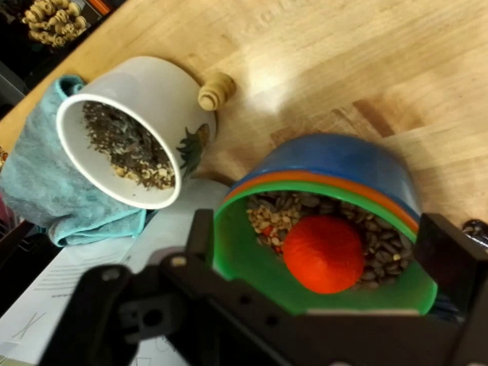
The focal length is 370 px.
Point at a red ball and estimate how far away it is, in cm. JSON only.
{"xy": [323, 253], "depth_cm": 20.0}
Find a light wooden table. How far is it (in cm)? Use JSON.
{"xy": [481, 111], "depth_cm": 17.3}
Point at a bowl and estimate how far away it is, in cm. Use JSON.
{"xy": [247, 269], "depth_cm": 23.4}
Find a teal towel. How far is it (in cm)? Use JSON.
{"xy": [54, 167], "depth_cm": 32.0}
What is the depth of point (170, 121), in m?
0.198
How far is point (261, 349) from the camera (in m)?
0.076
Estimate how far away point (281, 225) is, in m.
0.230
